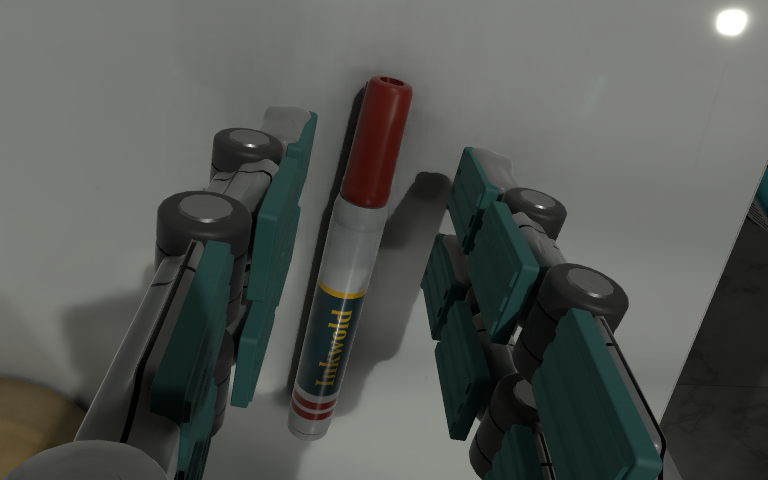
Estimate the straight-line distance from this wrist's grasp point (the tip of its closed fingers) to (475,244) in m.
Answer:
0.029

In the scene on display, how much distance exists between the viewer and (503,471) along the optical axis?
0.356 ft

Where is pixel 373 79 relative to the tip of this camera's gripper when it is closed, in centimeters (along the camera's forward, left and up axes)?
(1.1, 0.0, 4.5)

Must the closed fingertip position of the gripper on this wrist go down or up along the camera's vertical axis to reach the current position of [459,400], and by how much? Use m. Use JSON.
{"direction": "down", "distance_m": 0.035}

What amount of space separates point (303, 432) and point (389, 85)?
135mm

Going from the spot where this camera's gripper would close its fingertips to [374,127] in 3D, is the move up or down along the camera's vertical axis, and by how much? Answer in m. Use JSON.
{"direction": "up", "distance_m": 0.032}

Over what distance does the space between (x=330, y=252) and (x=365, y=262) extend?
1.2cm

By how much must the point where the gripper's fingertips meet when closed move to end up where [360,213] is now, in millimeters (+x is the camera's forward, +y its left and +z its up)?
(25, 4, 8)

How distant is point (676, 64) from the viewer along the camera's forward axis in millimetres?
170

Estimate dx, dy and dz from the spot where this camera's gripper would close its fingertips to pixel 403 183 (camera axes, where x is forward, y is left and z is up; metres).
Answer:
(0.038, -0.009, 0.018)

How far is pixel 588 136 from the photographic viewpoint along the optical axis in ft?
0.591

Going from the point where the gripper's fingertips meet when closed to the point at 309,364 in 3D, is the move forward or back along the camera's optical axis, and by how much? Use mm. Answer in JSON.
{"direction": "forward", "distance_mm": 55}

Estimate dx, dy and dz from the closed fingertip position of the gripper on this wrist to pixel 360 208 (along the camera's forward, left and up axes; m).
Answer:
(0.024, 0.004, 0.009)

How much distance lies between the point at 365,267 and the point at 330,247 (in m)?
0.013

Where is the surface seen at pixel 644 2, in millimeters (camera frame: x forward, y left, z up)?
(161, -73, 67)

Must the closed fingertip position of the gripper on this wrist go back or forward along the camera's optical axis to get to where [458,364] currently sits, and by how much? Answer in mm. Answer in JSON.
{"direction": "back", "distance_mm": 21}

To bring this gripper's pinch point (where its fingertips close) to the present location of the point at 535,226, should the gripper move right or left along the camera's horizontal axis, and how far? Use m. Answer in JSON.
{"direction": "right", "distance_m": 0.035}

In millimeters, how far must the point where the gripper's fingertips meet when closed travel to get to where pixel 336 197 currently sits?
44

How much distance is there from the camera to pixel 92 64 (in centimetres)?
16.7

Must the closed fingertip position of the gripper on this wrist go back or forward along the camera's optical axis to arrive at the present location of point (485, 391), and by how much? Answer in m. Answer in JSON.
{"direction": "back", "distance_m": 0.029}
